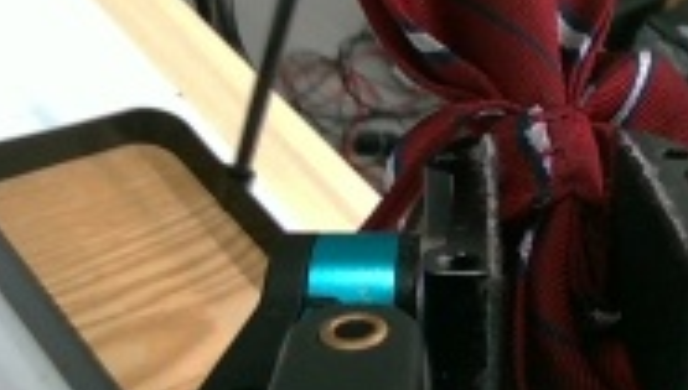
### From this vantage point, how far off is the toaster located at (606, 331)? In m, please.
Not in this picture

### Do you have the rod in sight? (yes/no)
Yes

